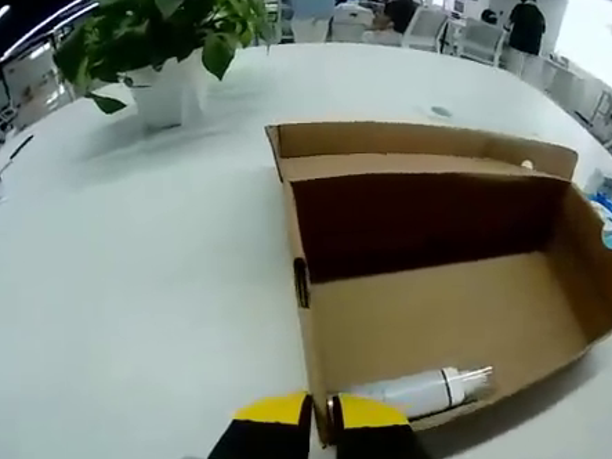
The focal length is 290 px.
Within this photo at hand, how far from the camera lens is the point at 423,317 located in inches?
8.38

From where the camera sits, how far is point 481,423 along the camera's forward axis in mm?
152

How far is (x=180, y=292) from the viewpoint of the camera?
23.8 cm

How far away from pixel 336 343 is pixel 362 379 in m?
0.033

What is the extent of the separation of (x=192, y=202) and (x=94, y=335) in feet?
0.588

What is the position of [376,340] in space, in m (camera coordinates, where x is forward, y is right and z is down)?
(0.202, 0.052, 0.083)

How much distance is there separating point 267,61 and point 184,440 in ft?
2.628

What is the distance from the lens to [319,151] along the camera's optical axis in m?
0.333

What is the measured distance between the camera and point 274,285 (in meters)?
0.241

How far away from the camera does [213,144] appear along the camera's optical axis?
0.398 meters

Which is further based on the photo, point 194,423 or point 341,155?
point 341,155

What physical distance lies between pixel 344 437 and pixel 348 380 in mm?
123

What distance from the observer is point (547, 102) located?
0.681m

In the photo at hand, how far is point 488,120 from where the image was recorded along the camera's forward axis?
0.476 metres

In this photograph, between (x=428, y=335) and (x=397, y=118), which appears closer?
(x=428, y=335)

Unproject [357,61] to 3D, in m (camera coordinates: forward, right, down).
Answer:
(0.681, 0.128, -0.454)

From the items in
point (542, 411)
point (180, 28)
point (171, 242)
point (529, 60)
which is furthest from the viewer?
point (529, 60)

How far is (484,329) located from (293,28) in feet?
9.257

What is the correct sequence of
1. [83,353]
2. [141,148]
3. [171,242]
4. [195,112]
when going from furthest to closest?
[195,112] > [141,148] > [171,242] > [83,353]

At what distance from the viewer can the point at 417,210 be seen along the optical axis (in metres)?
0.218

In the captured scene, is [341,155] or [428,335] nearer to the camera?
[428,335]

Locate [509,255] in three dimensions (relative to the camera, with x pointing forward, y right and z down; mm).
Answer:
(252, 213, 22)

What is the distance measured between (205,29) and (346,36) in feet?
8.924
